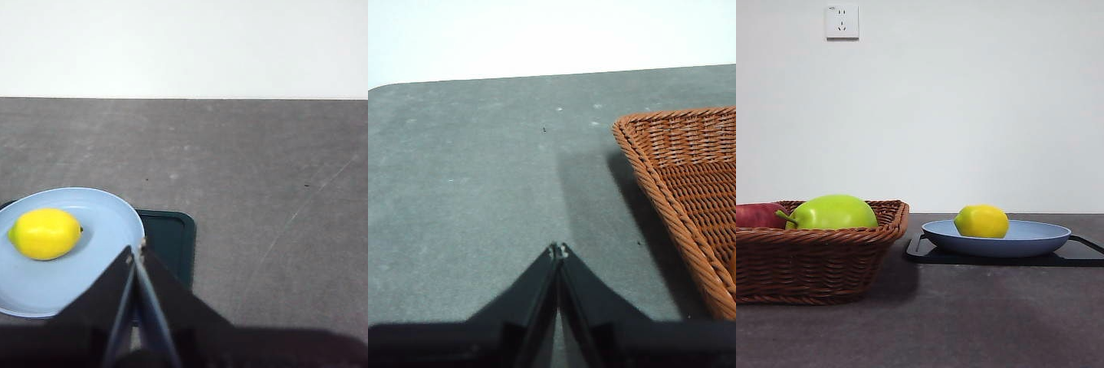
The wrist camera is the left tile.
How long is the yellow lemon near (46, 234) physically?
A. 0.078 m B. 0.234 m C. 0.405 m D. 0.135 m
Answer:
A.
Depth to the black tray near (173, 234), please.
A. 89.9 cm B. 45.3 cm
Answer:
B.
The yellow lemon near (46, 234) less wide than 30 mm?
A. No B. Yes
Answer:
A.
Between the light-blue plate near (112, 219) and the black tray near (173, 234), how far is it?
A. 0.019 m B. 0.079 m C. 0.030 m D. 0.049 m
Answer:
B.
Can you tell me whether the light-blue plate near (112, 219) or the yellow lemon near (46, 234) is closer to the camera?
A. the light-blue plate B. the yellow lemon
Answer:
B.
